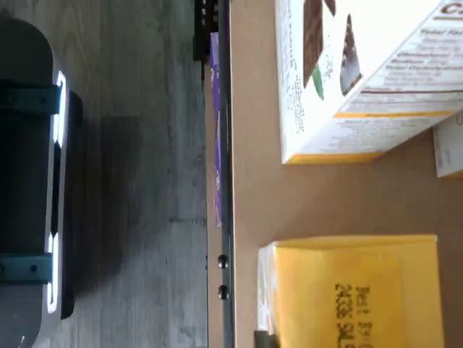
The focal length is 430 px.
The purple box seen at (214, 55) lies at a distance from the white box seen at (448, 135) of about 56.8cm.
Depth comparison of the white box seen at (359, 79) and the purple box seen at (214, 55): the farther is the purple box.
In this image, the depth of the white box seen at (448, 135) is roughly 25.6cm.
